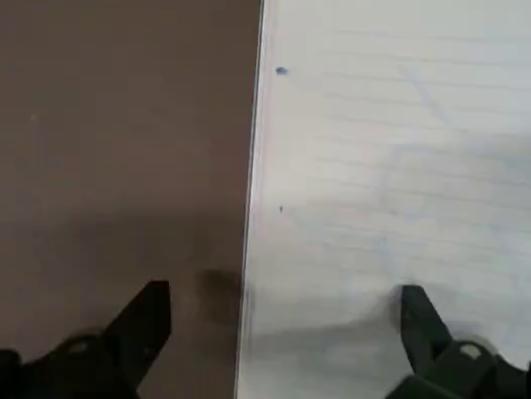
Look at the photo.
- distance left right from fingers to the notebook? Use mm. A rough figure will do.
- right 57 mm
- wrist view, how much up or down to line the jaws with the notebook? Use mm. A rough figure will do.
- up 64 mm
